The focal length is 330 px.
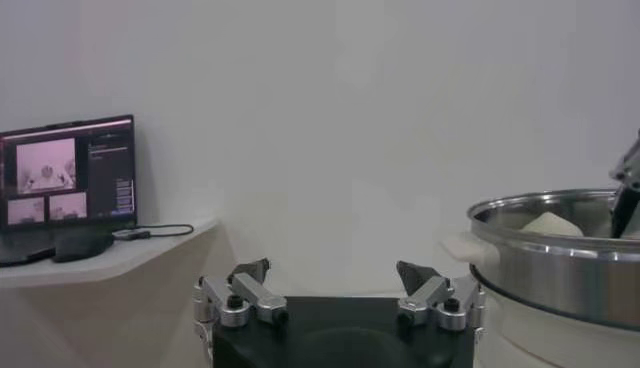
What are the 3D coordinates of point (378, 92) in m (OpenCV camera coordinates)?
(0.123, -0.200, 0.709)

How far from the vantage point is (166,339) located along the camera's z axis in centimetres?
81.8

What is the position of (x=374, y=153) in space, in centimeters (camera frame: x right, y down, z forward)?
(11.5, -6.9, 71.8)

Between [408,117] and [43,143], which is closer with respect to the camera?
[408,117]

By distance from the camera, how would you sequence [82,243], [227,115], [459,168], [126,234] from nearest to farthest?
[82,243] → [126,234] → [459,168] → [227,115]

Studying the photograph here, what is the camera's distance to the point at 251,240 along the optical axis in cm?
76.8

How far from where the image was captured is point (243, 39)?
0.743 meters

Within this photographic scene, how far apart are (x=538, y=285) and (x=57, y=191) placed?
3.176 ft

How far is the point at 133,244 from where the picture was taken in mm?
568

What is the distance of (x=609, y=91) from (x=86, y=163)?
114.6 centimetres

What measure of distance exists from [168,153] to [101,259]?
0.349 meters

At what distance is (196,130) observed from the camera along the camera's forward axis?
770 mm

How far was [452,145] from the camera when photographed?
2.277ft

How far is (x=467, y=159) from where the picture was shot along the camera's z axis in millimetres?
691

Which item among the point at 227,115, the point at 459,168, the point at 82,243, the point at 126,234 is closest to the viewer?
the point at 82,243

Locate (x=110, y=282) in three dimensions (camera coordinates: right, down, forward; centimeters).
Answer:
(-53.1, 24.5, 82.0)

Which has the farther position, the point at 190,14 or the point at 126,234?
the point at 190,14

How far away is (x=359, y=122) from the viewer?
71.8 cm

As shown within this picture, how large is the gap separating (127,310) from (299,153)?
0.593 m

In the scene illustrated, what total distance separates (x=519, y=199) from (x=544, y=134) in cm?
27.7

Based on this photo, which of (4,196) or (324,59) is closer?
(324,59)

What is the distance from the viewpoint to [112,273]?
44.7 cm

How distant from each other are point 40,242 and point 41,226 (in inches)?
1.58
